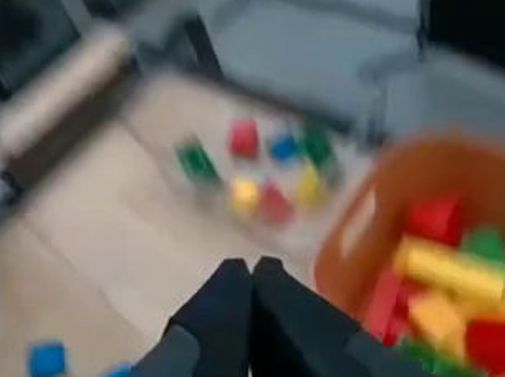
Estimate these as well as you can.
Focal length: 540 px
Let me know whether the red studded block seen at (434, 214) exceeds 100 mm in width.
No

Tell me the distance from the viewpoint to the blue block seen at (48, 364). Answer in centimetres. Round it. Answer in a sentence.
The camera sees the blue block seen at (48, 364) at a depth of 52 cm.

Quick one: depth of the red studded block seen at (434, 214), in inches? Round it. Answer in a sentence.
From the viewpoint of this photo, the red studded block seen at (434, 214) is 18 in away.

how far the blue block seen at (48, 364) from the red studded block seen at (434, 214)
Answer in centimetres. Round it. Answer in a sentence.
The Euclidean distance from the blue block seen at (48, 364) to the red studded block seen at (434, 214) measures 38 cm.

